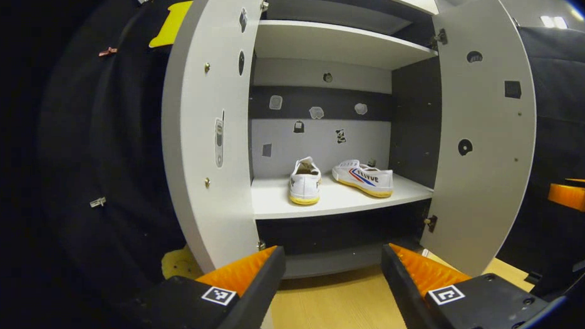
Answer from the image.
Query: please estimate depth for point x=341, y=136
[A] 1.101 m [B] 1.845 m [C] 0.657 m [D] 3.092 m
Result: C
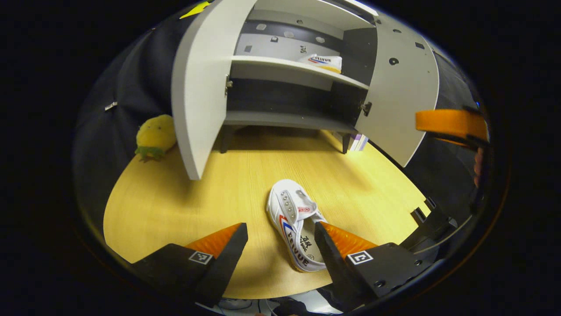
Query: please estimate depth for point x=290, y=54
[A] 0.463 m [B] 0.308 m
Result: A
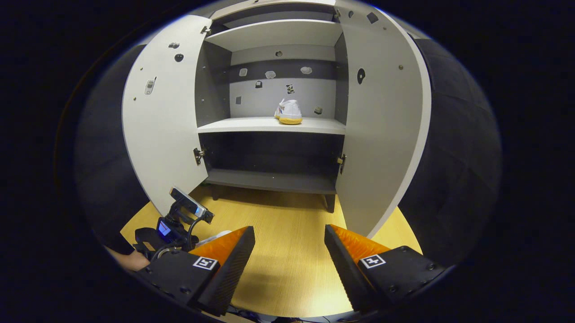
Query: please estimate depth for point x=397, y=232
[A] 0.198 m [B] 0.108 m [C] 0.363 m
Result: C
